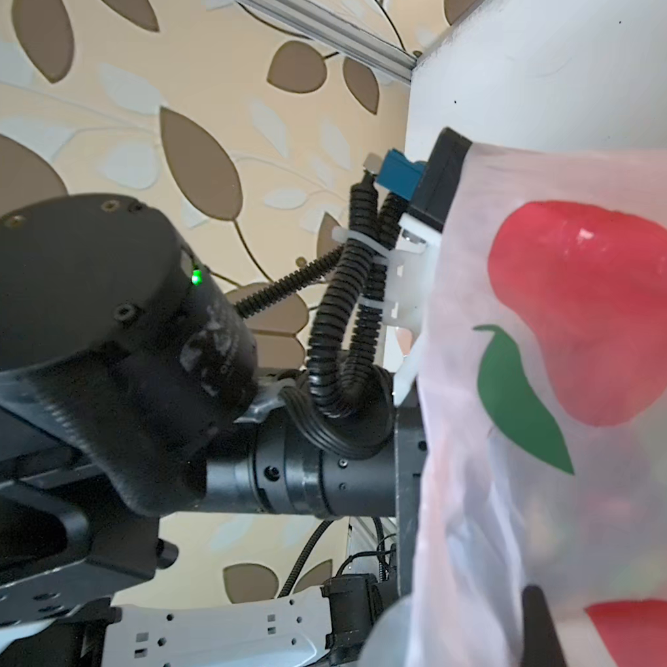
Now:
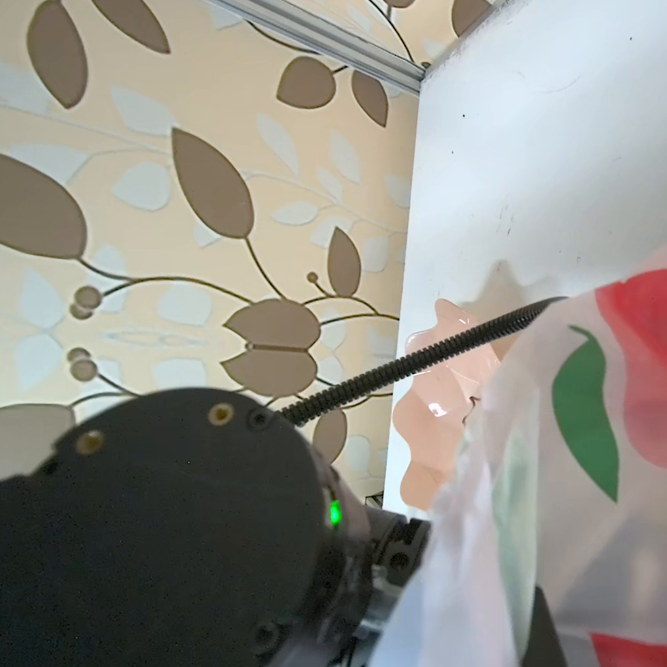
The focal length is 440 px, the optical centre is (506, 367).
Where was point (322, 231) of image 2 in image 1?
[311, 217]
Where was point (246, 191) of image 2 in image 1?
[235, 173]
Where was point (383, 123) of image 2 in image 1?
[374, 110]
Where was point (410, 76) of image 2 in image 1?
[401, 65]
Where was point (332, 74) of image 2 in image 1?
[323, 59]
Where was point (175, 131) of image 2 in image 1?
[163, 110]
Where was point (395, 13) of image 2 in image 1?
[387, 0]
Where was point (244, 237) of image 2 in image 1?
[232, 219]
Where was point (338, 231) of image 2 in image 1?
[327, 216]
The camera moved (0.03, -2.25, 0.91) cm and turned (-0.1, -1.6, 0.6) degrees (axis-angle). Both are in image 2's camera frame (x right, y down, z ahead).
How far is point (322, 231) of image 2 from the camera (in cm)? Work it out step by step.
In image 1: (311, 217)
Lens distortion: small, but non-square pixels can throw off triangulation
Estimated depth ≈ 77.7 cm
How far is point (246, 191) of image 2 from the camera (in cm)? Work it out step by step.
In image 1: (235, 173)
Lens distortion: small, but non-square pixels can throw off triangulation
Estimated depth ≈ 70.2 cm
